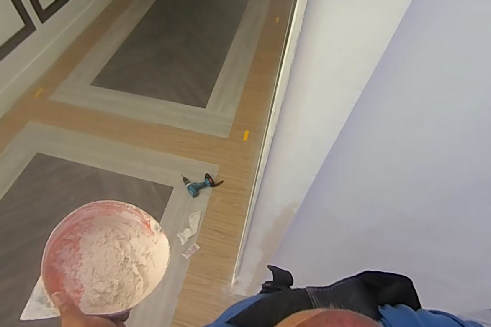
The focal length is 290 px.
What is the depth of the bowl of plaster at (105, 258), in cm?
55.3
